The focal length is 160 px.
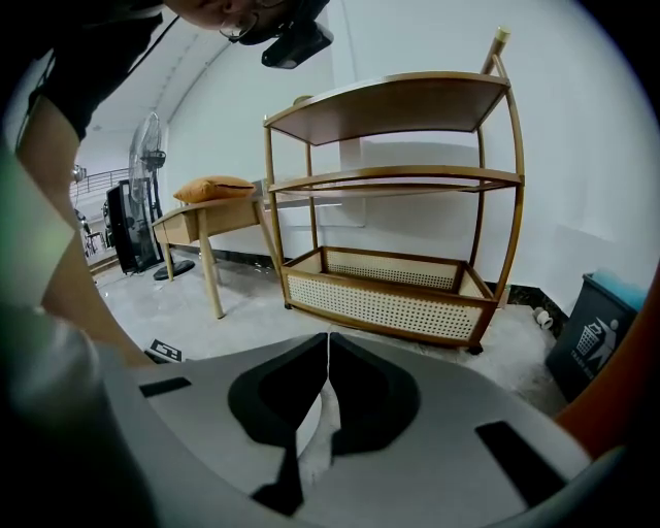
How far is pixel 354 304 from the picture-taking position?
438 millimetres

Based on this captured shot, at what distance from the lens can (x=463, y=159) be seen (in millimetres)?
412

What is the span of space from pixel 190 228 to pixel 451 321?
0.867 metres

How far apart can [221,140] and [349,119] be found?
1.456 meters

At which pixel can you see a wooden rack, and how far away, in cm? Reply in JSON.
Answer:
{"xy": [397, 207], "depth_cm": 58.3}

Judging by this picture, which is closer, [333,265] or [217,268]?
[333,265]

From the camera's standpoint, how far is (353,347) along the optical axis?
0.087m

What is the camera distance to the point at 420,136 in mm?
452

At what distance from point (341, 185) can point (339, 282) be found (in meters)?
0.425

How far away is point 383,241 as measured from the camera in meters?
0.651

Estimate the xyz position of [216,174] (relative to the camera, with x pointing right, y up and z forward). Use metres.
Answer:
(-1.160, 0.849, 1.238)

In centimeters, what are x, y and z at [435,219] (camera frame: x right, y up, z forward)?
(40.1, 15.7, 53.1)

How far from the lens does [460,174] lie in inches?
8.66

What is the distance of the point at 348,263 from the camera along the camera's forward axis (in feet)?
2.418

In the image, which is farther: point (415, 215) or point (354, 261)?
point (354, 261)

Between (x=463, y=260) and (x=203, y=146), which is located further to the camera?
(x=203, y=146)

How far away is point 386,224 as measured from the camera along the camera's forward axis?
624mm

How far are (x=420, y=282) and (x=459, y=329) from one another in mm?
309
